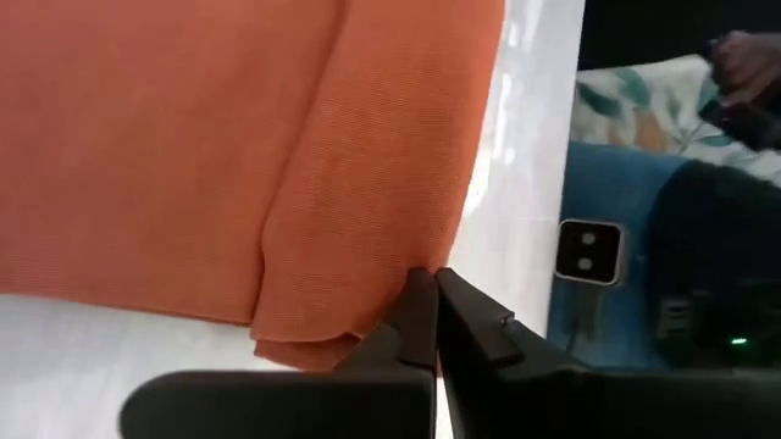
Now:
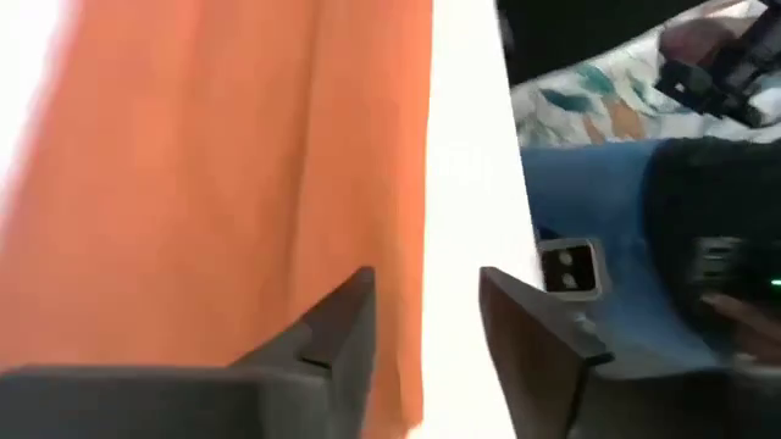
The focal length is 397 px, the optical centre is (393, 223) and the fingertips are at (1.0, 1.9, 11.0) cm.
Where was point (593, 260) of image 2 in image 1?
[617, 247]
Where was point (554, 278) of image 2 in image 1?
[569, 260]
